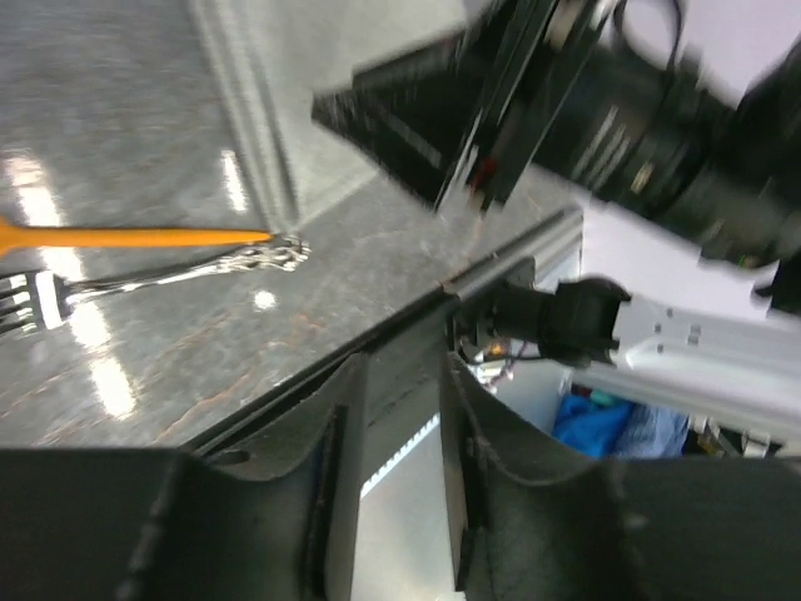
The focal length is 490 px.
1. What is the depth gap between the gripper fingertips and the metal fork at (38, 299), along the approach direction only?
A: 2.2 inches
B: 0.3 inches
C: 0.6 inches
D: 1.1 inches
A
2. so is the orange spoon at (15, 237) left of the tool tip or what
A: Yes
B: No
A
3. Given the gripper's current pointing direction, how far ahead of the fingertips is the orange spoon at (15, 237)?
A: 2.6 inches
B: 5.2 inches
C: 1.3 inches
A
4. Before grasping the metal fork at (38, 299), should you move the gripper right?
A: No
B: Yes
A
